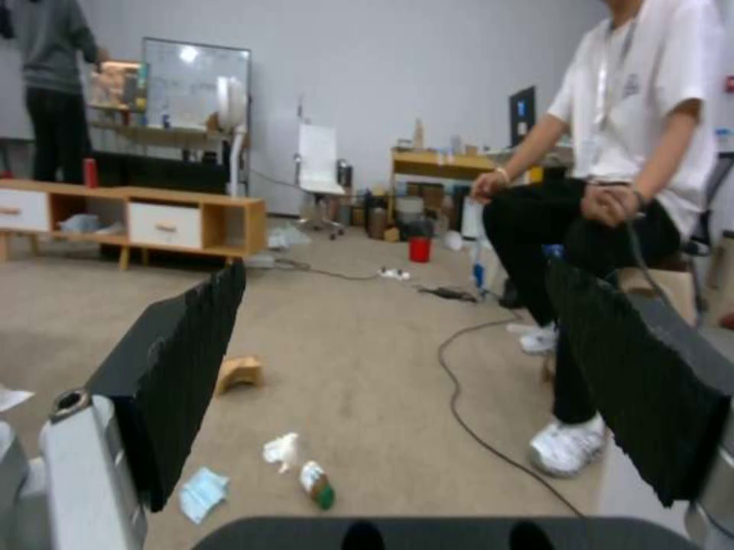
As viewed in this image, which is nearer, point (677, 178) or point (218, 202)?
point (677, 178)

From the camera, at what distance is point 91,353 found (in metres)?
1.401

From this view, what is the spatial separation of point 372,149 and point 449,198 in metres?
1.116

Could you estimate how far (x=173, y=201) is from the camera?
7.331ft

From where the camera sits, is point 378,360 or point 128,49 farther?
point 128,49

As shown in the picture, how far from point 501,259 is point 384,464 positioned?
0.734 meters

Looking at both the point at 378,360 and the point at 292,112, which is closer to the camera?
the point at 378,360

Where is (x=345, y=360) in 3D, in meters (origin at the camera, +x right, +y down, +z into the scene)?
(-0.094, 0.276, 1.538)

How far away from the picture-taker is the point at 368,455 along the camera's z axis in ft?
3.385

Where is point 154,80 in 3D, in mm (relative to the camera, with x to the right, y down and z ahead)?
(-2772, -1858, 4769)

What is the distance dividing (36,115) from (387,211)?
10.060 feet

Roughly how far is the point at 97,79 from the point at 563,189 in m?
3.849

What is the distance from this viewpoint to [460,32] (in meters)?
4.611

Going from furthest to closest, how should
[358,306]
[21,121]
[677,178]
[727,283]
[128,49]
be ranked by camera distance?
[128,49] → [21,121] → [727,283] → [358,306] → [677,178]

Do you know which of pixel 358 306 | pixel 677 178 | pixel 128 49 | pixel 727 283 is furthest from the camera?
pixel 128 49

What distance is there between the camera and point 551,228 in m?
1.281

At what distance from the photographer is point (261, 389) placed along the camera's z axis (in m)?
1.290

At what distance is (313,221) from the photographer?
4.253m

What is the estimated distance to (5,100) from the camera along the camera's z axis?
359.3 centimetres

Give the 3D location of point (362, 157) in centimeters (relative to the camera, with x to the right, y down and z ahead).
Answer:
(-8.7, -114.1, 493.2)

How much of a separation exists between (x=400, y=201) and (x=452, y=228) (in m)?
0.677

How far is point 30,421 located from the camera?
1034mm

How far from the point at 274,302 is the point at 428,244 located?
5.225ft
